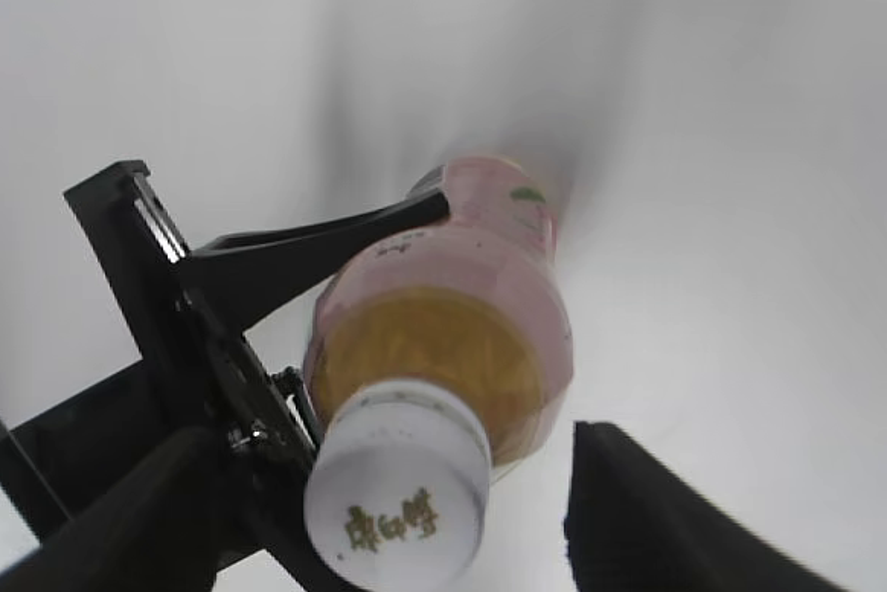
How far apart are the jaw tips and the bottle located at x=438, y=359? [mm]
30 mm from the fingertips.
